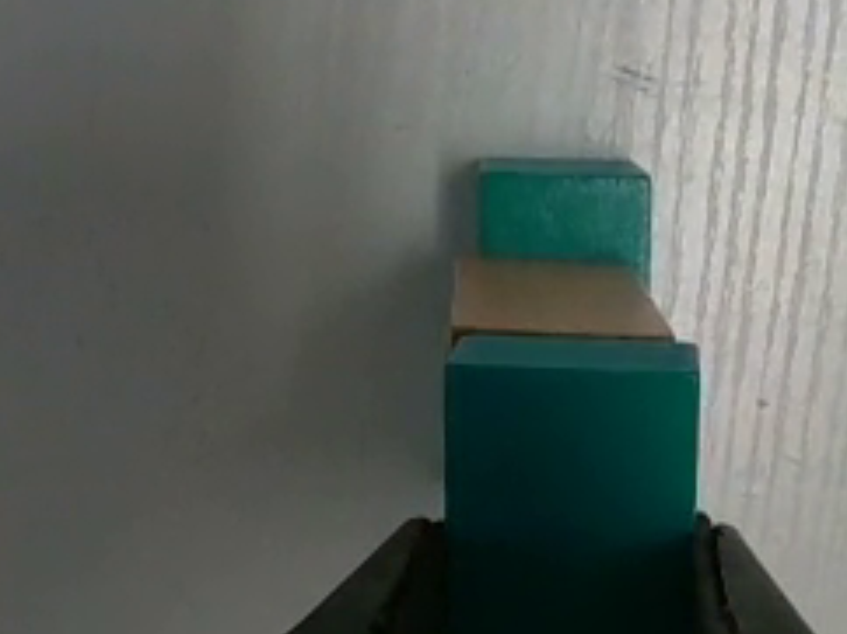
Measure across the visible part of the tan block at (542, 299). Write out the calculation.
Actual size ≈ 2.5 cm
Edge pixels: (453, 299), (652, 299)
Size in the image = 652 - 453 = 199 px
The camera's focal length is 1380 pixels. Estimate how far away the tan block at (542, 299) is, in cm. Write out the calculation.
Distance = focal length · actual size / size in the image = 1380 · 2.5 / 199 = 17.3 cm
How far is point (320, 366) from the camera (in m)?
0.22
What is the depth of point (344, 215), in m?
0.21
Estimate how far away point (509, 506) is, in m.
0.14
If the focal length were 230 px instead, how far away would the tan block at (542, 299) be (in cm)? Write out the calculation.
Distance = focal length · actual size / size in the image = 230 · 2.5 / 199 = 2.9 cm
